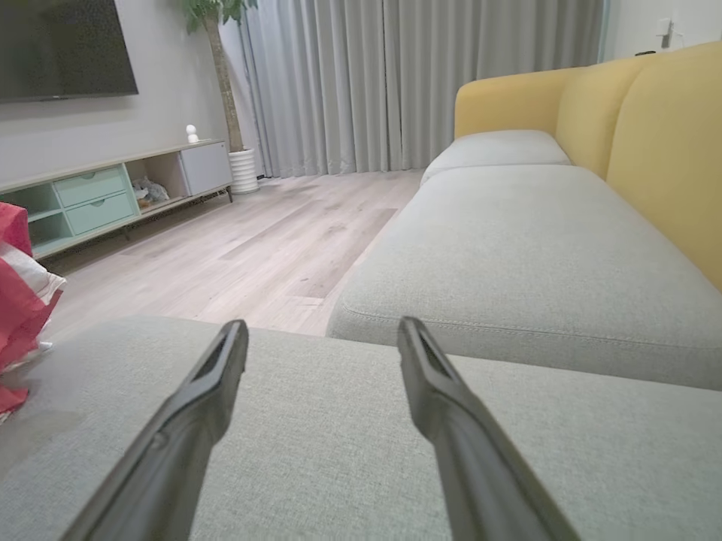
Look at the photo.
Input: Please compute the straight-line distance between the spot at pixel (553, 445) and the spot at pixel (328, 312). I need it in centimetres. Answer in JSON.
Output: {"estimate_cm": 100.6}
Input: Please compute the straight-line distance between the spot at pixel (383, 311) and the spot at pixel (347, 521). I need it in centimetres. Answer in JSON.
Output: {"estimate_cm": 36.2}
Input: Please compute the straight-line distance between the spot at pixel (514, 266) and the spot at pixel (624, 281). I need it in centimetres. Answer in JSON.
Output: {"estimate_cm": 14.2}
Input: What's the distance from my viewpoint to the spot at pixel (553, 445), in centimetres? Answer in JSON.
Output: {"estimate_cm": 27.5}
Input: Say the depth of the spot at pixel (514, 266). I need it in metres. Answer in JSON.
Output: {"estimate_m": 0.611}
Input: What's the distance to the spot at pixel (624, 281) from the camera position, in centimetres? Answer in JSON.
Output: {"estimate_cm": 55.5}
